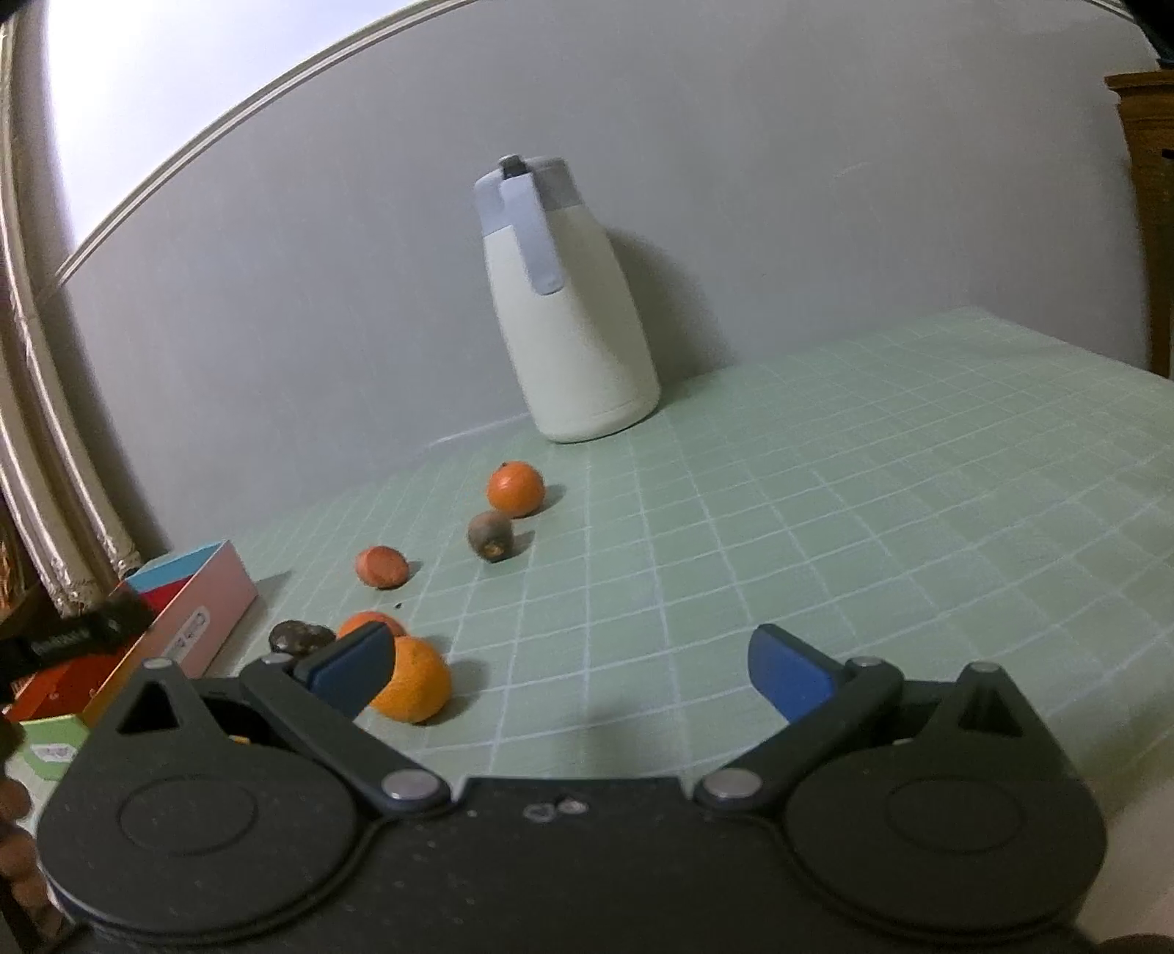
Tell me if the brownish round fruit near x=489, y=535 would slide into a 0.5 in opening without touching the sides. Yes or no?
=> No
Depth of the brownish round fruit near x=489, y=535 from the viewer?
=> 13.3 in
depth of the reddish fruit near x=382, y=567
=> 13.9 in
